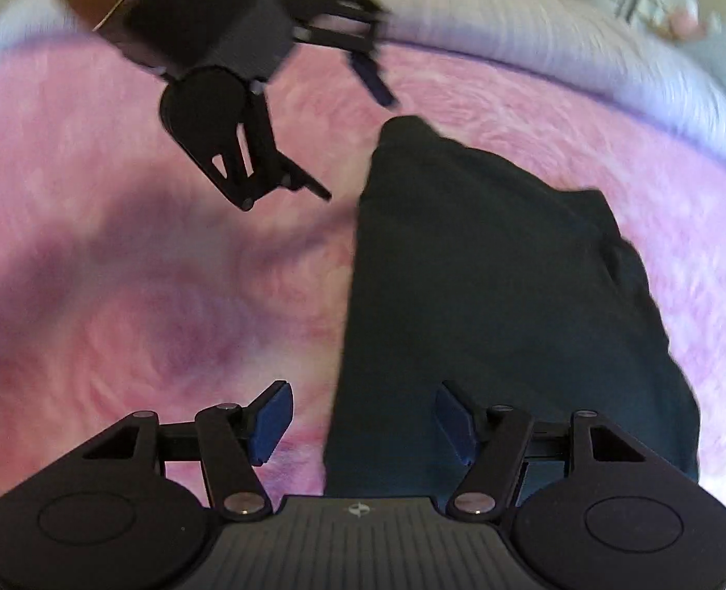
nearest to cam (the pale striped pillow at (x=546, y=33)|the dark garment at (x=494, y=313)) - the dark garment
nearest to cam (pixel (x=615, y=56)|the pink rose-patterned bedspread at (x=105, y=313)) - the pink rose-patterned bedspread at (x=105, y=313)
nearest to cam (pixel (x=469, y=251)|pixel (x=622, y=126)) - pixel (x=469, y=251)
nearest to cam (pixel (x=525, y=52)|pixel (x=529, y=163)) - pixel (x=529, y=163)
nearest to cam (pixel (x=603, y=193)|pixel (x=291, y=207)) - pixel (x=291, y=207)
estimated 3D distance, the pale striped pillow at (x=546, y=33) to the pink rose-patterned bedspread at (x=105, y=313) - 0.724 metres
